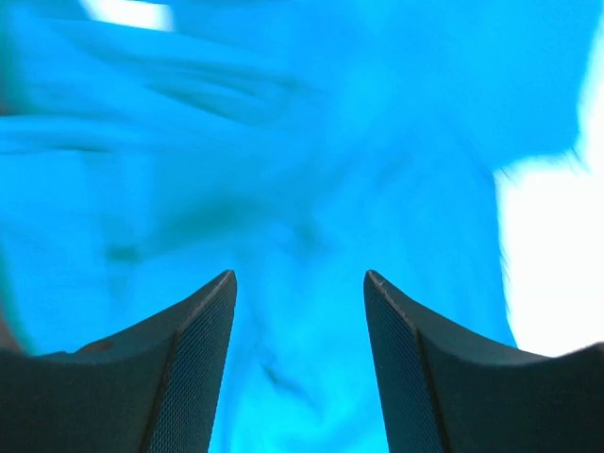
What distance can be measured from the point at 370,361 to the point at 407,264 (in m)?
0.090

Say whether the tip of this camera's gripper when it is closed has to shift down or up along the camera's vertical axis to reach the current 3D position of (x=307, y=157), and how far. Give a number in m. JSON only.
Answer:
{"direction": "up", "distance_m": 0.076}

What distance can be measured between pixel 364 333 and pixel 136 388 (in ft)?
0.888

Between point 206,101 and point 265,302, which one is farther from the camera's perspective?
point 265,302

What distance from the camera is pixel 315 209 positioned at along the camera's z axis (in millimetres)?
292

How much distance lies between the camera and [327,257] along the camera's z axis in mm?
301

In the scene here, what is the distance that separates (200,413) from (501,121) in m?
0.302

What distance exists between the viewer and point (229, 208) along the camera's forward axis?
0.290m

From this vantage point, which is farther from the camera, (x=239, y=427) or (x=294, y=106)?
(x=239, y=427)

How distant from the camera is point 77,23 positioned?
26.1 centimetres

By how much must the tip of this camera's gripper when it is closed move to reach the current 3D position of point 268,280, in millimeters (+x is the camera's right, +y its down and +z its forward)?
(-26, 21, 149)

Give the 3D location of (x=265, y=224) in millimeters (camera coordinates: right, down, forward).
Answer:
(-29, -5, 292)

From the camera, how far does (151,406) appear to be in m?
0.068

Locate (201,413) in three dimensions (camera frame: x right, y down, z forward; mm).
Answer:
(-27, 49, 99)

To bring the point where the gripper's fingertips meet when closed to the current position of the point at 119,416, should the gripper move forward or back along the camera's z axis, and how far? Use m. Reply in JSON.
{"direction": "back", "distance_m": 0.090}

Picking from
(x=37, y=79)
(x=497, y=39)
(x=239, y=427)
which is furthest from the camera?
(x=239, y=427)

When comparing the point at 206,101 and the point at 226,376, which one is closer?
the point at 206,101

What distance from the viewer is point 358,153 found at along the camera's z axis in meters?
0.288

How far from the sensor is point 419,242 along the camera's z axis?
0.998 feet

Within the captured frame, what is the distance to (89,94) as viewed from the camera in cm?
26.9

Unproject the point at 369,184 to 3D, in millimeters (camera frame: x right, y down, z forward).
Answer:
(53, -36, 293)

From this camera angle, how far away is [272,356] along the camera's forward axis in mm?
309

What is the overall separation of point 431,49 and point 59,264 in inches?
13.06

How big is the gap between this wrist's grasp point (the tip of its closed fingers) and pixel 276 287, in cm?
15.4

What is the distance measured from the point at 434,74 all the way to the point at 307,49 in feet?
0.327

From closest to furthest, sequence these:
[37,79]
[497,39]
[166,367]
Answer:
[166,367]
[37,79]
[497,39]

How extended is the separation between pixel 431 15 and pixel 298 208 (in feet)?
0.576
